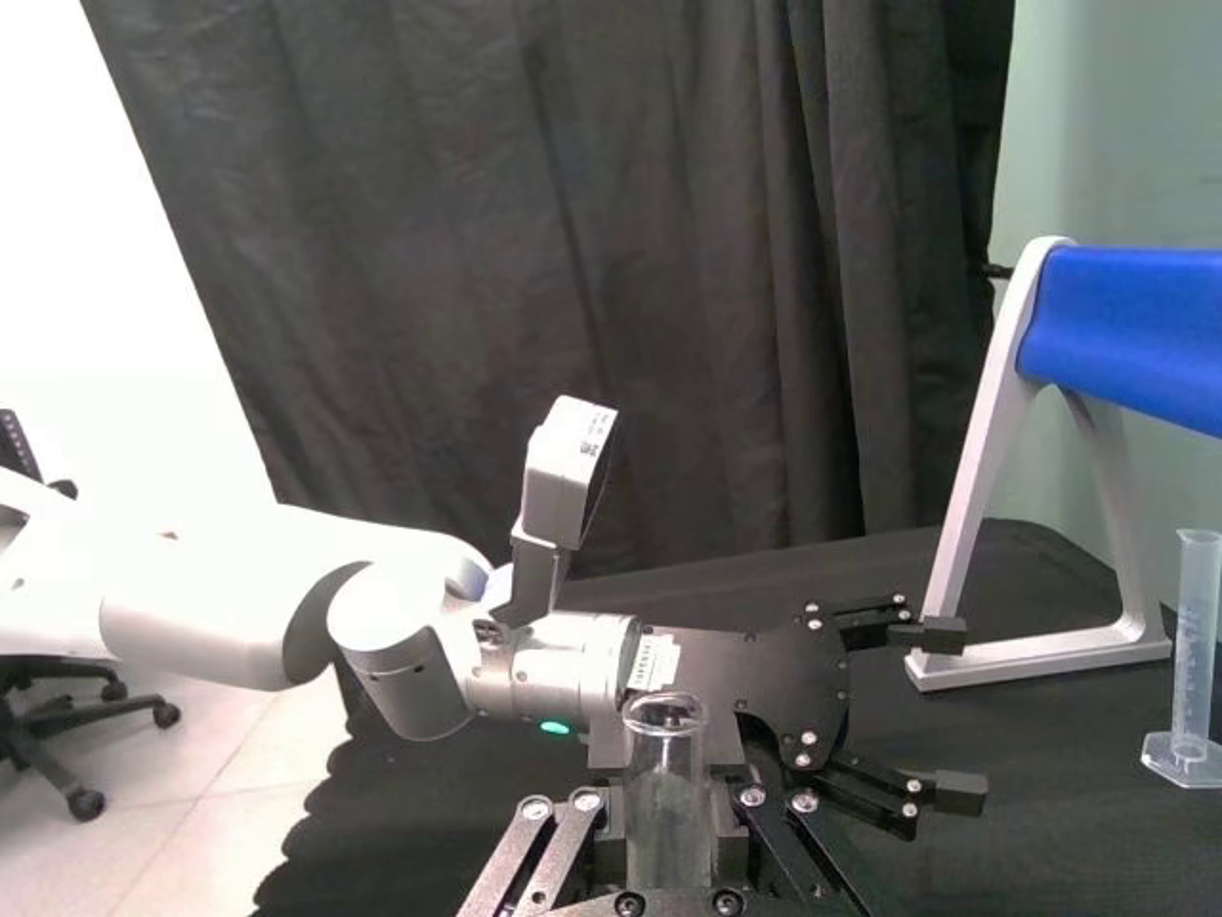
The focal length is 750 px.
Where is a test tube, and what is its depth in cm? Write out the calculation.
Position in the image: (669, 807)
Edge pixels: (625, 792), (709, 788)
Apparent size = sqrt((709 - 625)**2 + (792 - 788)**2) = 84 px
Real size ~ 1.6 cm
Depth = focal length * real size / apparent size = 750 * 1.6 / 84 = 14.3 cm
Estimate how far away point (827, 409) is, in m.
0.94
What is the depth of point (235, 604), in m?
0.39
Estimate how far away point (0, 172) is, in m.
2.02
